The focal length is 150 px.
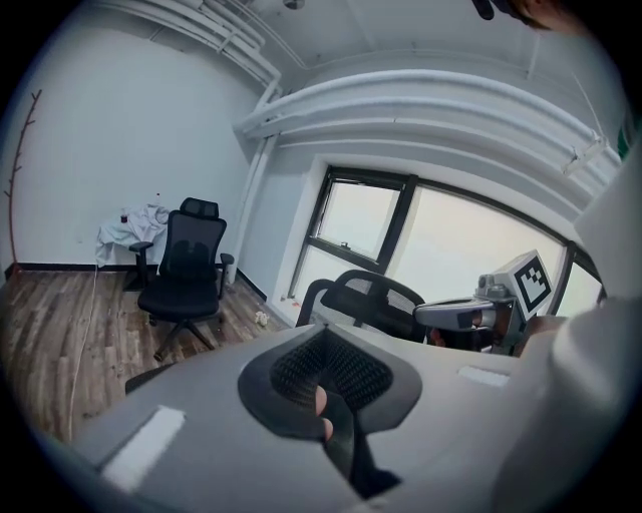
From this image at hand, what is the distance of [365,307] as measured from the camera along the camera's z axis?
0.482 metres

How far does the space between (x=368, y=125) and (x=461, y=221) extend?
3.634 ft

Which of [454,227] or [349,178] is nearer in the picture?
[454,227]

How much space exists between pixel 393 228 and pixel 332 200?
76.0 cm

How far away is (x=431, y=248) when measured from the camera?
3.690 ft

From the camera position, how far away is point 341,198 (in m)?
1.591

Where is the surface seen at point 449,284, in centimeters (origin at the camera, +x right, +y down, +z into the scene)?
(106.0, 26.7, 103.0)

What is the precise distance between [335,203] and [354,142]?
66.1 centimetres

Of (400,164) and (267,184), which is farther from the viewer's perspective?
(267,184)

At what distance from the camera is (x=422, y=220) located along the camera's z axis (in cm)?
116.7

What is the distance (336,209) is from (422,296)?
3.973 feet

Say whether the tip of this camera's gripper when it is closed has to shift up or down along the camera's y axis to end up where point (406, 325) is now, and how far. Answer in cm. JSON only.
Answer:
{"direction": "down", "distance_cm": 17.5}

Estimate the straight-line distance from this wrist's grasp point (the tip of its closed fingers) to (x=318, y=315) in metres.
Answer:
0.467

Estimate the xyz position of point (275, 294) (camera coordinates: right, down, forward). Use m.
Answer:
(-0.536, 0.479, 1.647)

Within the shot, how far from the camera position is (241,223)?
5.494ft

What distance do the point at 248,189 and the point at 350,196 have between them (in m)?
1.200

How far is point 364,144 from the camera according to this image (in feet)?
3.647

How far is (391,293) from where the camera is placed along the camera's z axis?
45.5 centimetres

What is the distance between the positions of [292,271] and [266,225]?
2.053 ft

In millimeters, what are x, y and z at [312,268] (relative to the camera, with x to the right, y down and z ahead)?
(-118, 186, 1759)

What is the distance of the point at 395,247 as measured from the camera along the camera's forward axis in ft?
4.104

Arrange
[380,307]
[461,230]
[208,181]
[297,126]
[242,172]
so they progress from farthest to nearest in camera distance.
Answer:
[242,172]
[208,181]
[297,126]
[461,230]
[380,307]

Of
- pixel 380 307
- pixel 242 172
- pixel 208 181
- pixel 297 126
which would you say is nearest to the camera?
pixel 380 307

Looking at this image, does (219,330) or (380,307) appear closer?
(380,307)

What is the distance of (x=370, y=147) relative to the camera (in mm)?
1083

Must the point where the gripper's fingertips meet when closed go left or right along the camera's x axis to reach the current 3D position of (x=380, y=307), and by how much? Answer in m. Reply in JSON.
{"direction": "right", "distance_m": 0.184}

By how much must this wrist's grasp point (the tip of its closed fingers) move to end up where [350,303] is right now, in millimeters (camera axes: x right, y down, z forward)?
(87, 119, 381)
